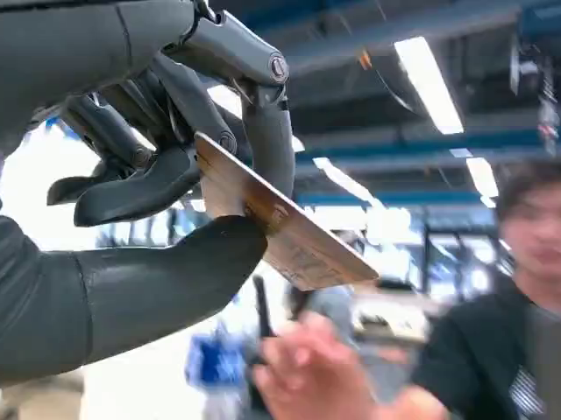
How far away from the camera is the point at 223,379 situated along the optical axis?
0.42m

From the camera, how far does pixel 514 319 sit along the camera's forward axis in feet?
2.38

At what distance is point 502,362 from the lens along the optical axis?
69.3 centimetres

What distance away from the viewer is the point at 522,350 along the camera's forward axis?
0.69 m

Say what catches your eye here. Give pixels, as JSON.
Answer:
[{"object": "tan card", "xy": [286, 231]}]

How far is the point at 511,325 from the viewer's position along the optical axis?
72.0cm
